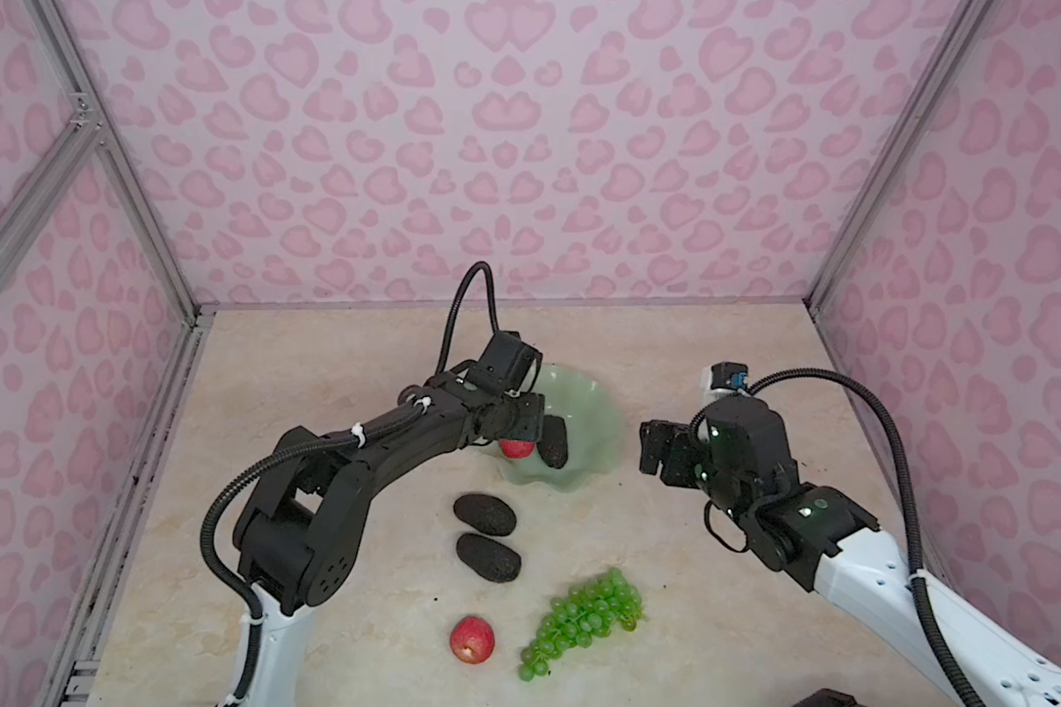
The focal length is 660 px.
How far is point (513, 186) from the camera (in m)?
1.082
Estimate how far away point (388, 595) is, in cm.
88.8
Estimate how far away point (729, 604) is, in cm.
87.8
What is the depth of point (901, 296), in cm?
104.5
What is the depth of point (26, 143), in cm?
84.0
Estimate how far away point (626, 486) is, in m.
0.986
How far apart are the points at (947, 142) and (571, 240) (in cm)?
55.5
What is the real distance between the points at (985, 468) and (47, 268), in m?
1.297
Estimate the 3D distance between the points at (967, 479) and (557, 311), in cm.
66.4
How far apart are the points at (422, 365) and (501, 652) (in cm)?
49.3
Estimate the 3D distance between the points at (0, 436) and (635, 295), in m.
1.022
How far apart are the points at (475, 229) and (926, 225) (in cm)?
69.6
